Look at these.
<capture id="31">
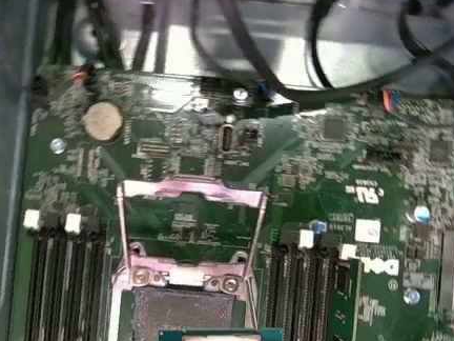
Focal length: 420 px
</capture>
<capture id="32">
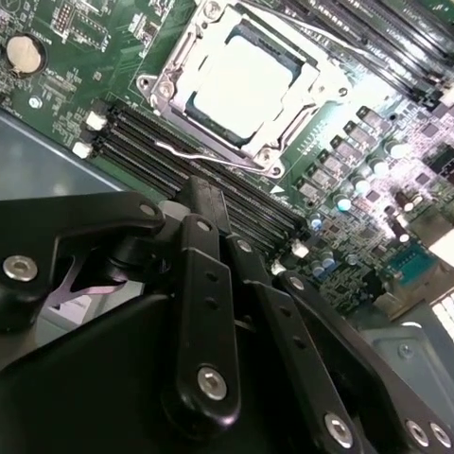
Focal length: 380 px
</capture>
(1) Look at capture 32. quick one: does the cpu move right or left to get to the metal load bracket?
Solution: left
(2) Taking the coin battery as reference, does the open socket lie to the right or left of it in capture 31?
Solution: right
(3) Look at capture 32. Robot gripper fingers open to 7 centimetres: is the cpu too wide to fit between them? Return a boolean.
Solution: False
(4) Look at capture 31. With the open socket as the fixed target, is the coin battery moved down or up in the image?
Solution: down
